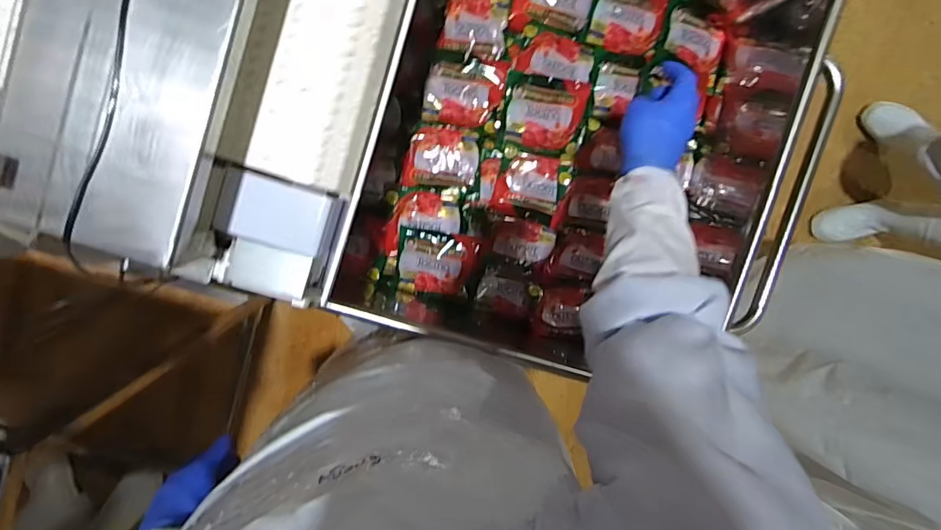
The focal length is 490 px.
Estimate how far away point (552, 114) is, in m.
0.844
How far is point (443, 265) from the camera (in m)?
0.878
